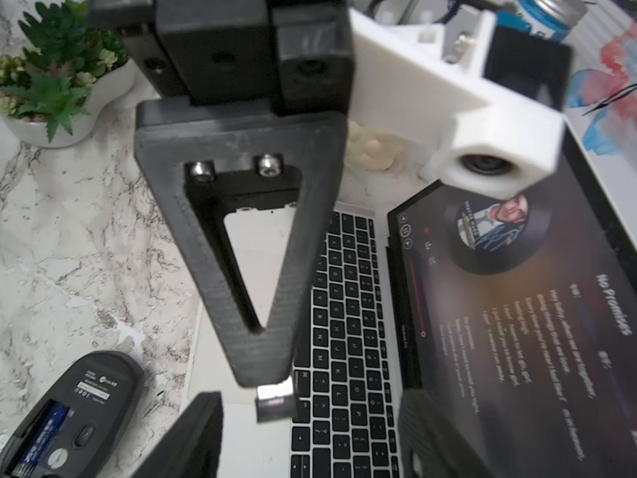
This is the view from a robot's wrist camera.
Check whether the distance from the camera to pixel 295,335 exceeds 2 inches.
yes
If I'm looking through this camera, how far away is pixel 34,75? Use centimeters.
About 27.5 centimeters.
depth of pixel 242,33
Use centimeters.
Somewhere near 7.2 centimeters.
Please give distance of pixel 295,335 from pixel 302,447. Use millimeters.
Estimated: 224 millimeters.
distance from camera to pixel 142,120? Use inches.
The camera is 3.6 inches from pixel 142,120.
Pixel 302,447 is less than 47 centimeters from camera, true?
yes
